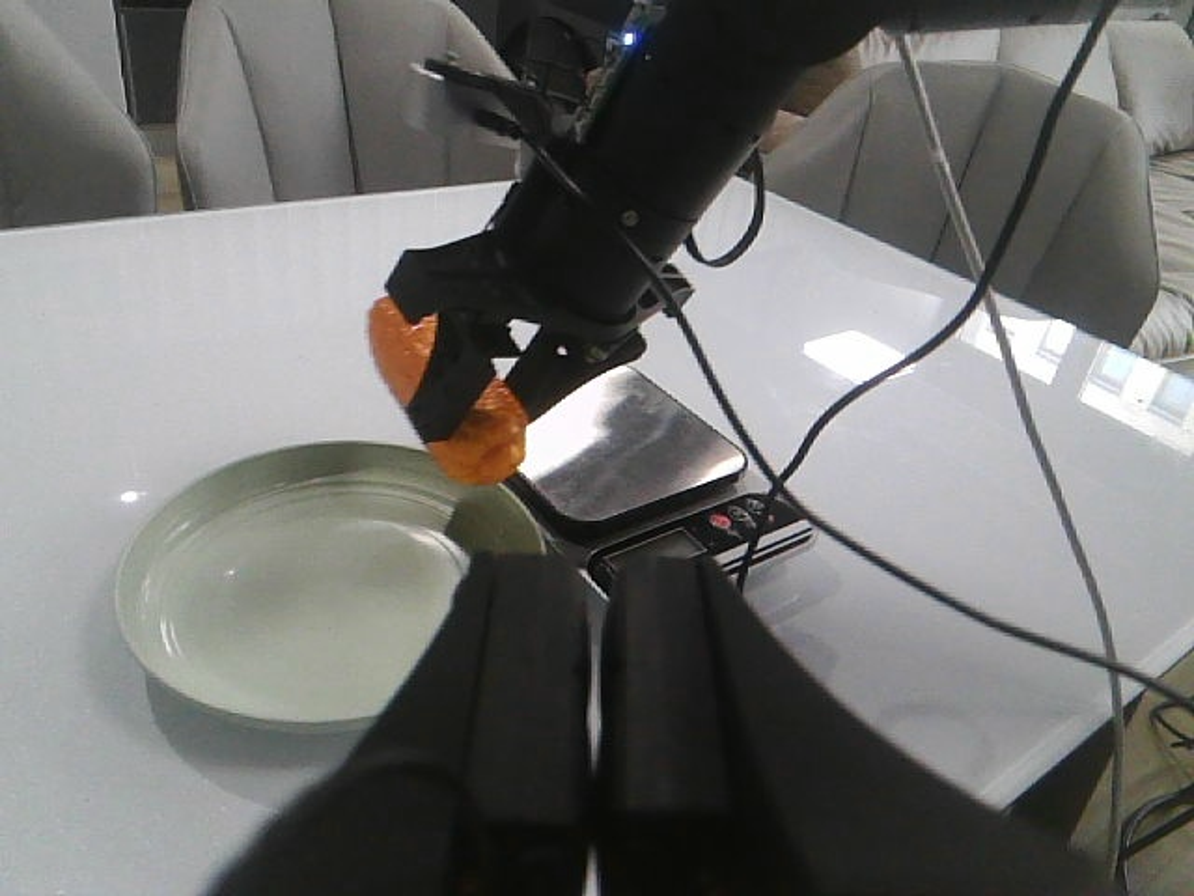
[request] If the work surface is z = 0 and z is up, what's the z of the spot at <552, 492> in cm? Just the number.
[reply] 3.8
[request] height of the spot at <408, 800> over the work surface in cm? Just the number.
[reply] 27.1
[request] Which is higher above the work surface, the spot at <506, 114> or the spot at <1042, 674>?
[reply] spot at <506, 114>
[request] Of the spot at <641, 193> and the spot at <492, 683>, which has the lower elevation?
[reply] spot at <641, 193>
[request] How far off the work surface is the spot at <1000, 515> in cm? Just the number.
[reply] 0.0
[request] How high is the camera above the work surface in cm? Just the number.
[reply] 33.2
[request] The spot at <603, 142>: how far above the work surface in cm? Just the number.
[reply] 24.2
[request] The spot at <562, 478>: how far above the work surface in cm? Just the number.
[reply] 3.9
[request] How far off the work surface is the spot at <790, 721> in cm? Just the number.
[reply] 27.2
